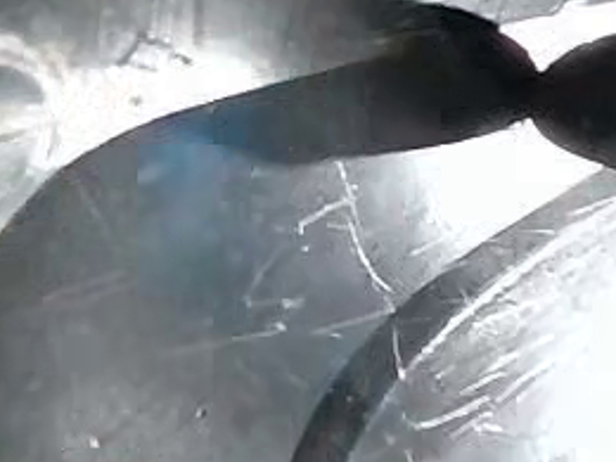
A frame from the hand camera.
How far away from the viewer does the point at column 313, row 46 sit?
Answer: About 8.0 cm.
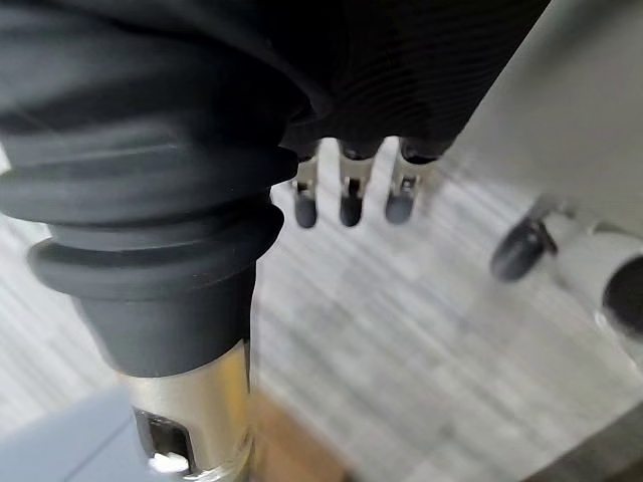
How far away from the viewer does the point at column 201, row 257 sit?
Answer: About 6.1 cm.
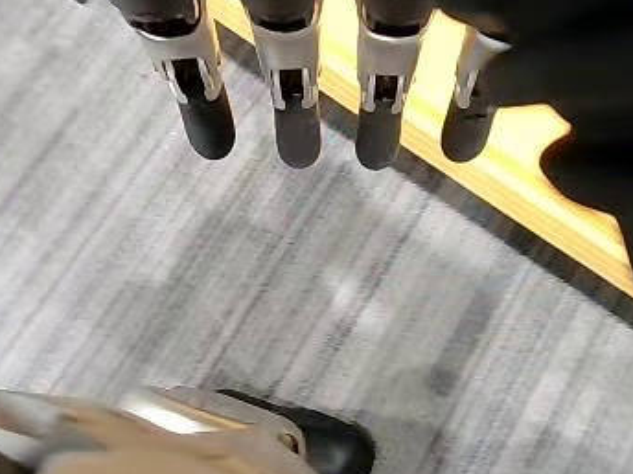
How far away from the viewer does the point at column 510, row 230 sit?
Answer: About 60.7 cm.
